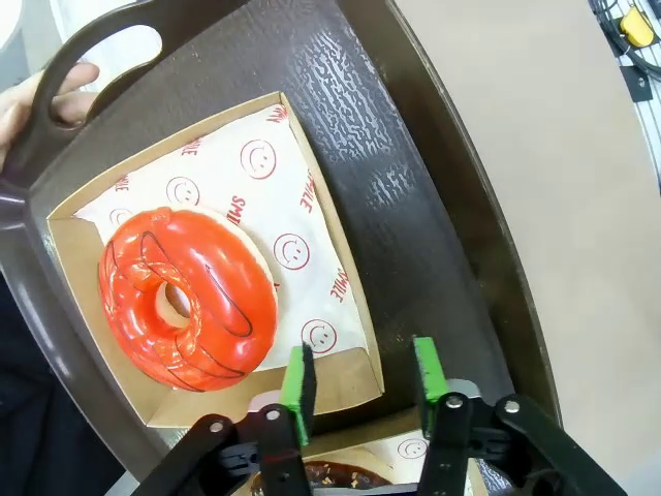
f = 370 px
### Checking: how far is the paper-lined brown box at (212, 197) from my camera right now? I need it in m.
0.152 meters.

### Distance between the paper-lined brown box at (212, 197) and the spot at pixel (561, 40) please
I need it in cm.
39.7 centimeters.

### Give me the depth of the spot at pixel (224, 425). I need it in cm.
9.7 centimeters.

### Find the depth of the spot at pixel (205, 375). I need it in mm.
146 millimeters.

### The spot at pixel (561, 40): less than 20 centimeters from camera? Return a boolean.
False

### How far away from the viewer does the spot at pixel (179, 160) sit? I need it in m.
0.153 meters.

